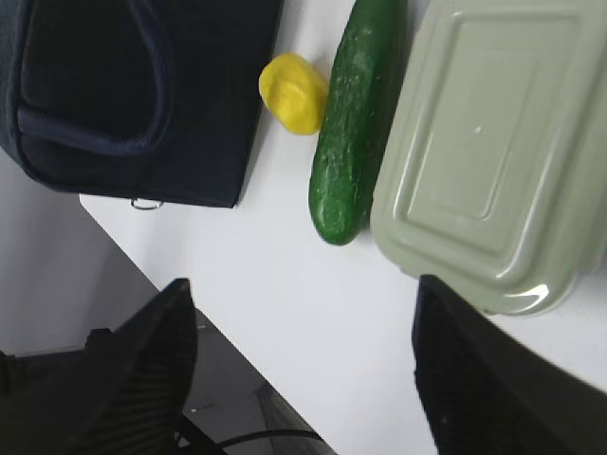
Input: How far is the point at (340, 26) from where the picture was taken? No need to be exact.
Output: 35 cm
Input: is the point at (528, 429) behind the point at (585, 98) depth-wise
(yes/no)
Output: no
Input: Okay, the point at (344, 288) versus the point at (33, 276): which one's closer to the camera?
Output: the point at (344, 288)
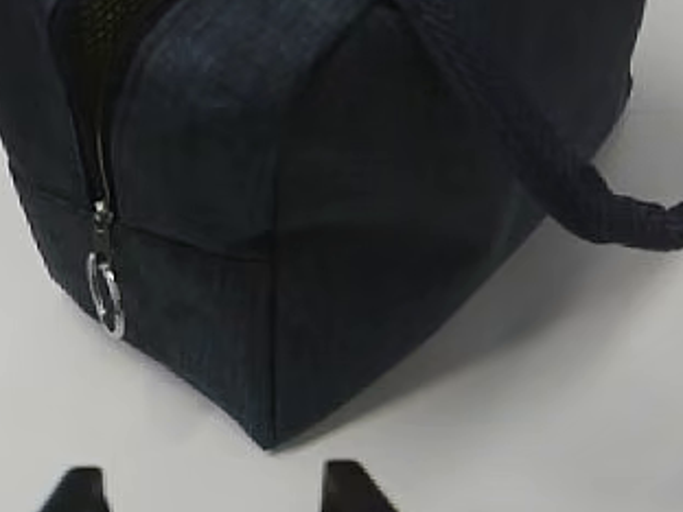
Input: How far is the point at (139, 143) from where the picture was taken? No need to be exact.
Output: 30 cm
